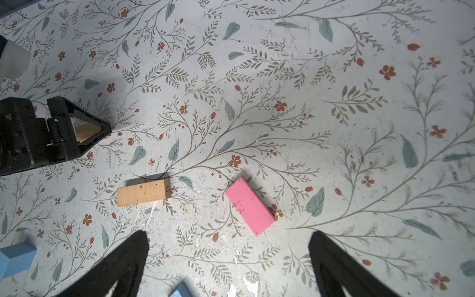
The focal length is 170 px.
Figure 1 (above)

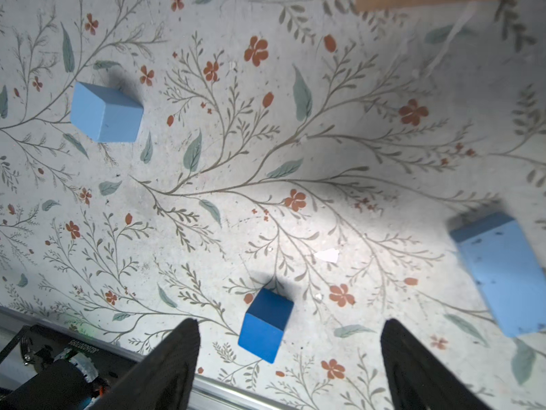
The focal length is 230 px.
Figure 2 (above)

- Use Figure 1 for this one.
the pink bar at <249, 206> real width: 2.9 cm
